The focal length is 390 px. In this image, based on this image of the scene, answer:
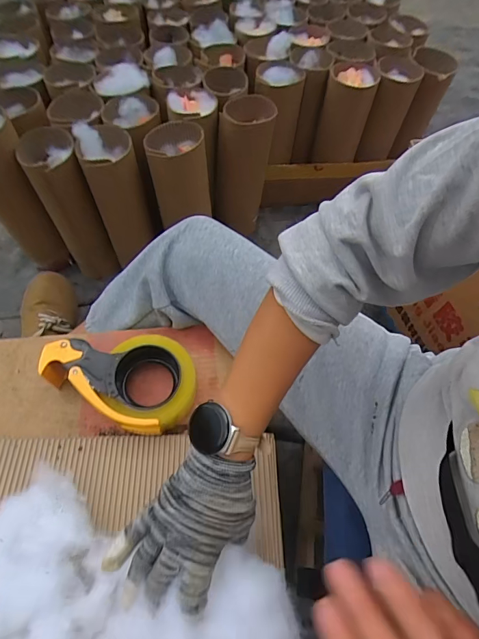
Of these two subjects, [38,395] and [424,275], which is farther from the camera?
[38,395]

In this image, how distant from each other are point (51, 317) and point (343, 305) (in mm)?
539

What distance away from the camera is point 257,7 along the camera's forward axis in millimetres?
775

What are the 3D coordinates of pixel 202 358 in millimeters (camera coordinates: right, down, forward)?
(-49, 53, 519)

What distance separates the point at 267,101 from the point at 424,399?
58.7 centimetres

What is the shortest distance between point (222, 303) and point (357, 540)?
354mm

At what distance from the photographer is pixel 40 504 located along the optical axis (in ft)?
1.163

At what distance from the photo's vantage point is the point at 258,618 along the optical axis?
305mm

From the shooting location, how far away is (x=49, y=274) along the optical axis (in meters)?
0.686

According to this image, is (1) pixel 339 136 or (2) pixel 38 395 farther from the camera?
(1) pixel 339 136

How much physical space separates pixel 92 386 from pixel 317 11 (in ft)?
2.992

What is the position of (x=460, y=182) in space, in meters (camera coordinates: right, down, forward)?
(0.125, -0.077, 0.219)

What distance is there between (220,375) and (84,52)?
630 mm

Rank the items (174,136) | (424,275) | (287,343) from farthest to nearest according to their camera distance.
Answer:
1. (174,136)
2. (287,343)
3. (424,275)

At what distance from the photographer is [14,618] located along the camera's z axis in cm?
30.5

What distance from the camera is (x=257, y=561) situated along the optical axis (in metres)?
0.329

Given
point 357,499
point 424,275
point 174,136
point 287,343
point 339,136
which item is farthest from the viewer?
point 339,136

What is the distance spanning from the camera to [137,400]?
49.4 centimetres

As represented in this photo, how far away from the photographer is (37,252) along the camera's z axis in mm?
744

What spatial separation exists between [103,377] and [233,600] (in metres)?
0.253

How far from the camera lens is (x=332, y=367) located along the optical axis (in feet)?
1.462

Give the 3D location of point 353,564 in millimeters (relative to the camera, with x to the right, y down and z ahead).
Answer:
(64, 138, 219)
